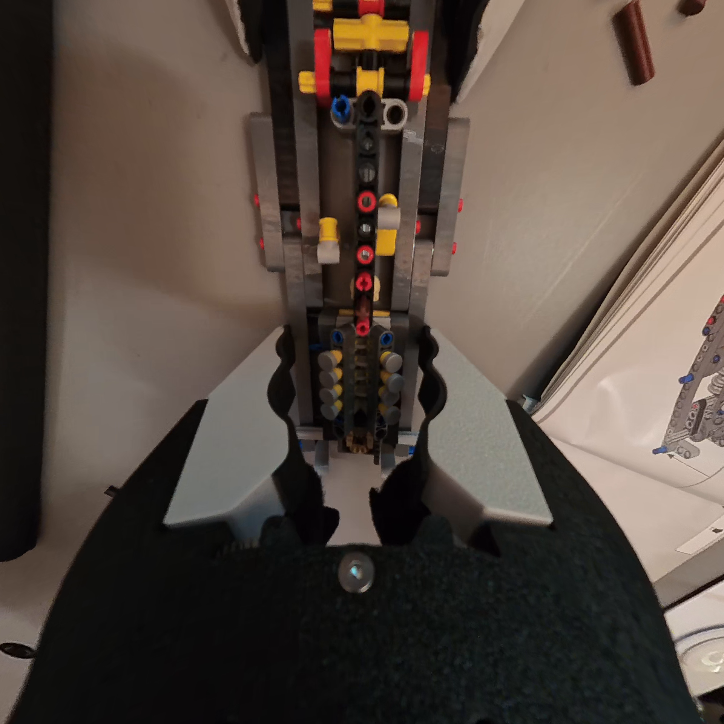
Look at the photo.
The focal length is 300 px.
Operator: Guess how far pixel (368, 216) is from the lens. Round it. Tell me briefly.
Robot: Approximately 10 centimeters.
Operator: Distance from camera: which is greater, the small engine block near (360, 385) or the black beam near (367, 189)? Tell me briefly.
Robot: The small engine block lies farther out.
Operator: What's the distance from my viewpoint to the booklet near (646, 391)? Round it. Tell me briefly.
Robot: Roughly 15 centimeters from the viewpoint.
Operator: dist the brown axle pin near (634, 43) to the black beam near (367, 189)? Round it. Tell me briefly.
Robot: Best guess: 10 centimeters.
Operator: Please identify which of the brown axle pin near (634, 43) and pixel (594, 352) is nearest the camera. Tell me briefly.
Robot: the brown axle pin near (634, 43)
